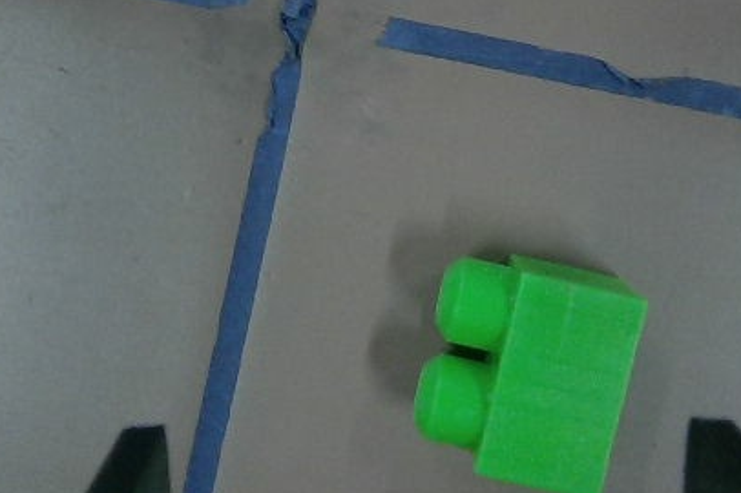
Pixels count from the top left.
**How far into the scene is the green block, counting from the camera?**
Relative to the camera, the green block sits at a depth of 9.7 in.

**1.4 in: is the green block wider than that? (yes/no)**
yes

